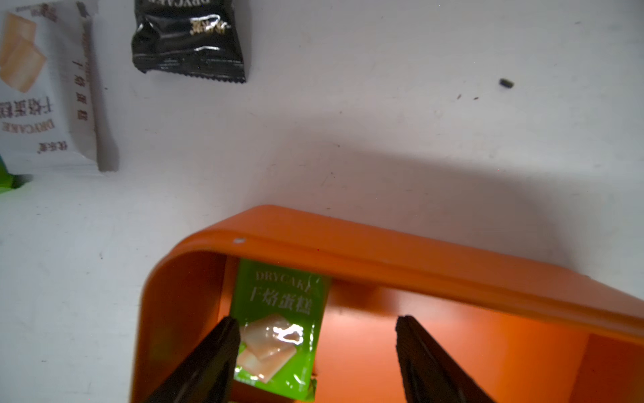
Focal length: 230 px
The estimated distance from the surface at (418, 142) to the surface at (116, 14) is 0.167 m.
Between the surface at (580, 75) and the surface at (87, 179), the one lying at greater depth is the surface at (87, 179).
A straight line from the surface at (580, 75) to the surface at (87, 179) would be 0.250 m long.
